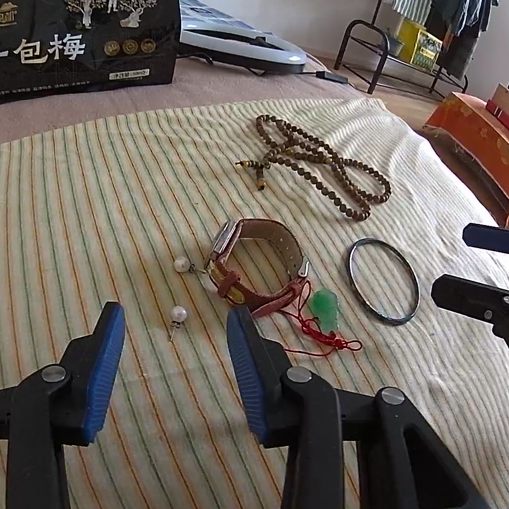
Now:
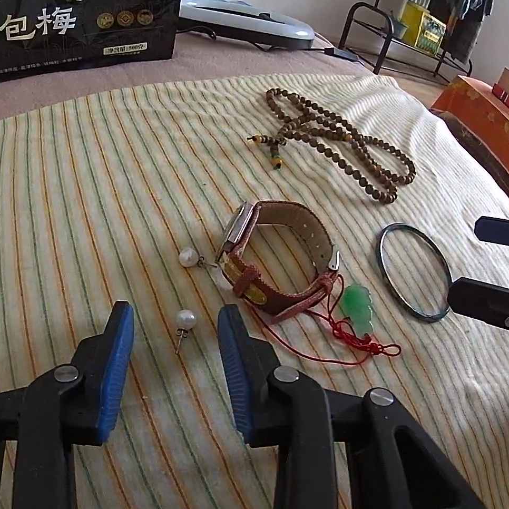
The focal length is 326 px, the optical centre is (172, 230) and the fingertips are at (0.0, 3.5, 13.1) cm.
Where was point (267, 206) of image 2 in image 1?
[248, 223]
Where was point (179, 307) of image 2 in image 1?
[173, 304]
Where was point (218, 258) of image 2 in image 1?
[206, 266]
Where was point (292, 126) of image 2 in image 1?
[277, 151]
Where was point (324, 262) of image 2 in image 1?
[295, 270]
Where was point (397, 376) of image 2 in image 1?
[360, 369]
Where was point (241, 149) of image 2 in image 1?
[230, 172]
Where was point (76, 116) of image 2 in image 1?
[85, 139]
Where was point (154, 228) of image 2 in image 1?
[154, 239]
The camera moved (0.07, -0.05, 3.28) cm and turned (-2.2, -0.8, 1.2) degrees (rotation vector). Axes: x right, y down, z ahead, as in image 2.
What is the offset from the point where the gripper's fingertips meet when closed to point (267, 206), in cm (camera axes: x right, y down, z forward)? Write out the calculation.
In image 1: (248, 223)
Lens distortion: too large to triangulate
Depth: about 15.8 cm
Right of the camera: about 4.8 cm
Down from the camera: about -1.2 cm
From the fingertips = (right, down, depth) - fingertips = (4.8, -1.2, 15.8) - (0.0, 3.5, 13.1) = (4.8, -4.7, 2.7) cm
If I closed now, would that point be between the fingertips? no
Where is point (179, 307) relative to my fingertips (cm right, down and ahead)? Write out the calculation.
In image 1: (173, 304)
Lens distortion: small
With the camera's turn undone = (173, 304) rotated by (2.2, 0.8, -1.2) degrees = (179, 291)
Shift in y = 291 - 307 = -16 px
Pixels from centre = 291 - 230 = 61 px
Depth = (focal length * move down - pixels from centre * move ahead) / shift = (326 * (-0.05) - 61 * 3.28) / (-16) = (-16.3 - 200.08) / (-16) = -216.38 / (-16) = 13.5 cm
Right of the camera = (x - centre x) * depth / focal length = (179 - 172) * 13.5 / 326 = 0.3 cm
Down from the camera = (y - centre y) * depth / focal length = (307 - 230) * 13.5 / 326 = 3.2 cm
From the fingertips = (right, down, depth) - fingertips = (0.3, 3.2, 13.5) - (0.0, 3.5, 13.1) = (0.3, -0.3, 0.4) cm
If I closed now, would that point be between the fingertips? yes
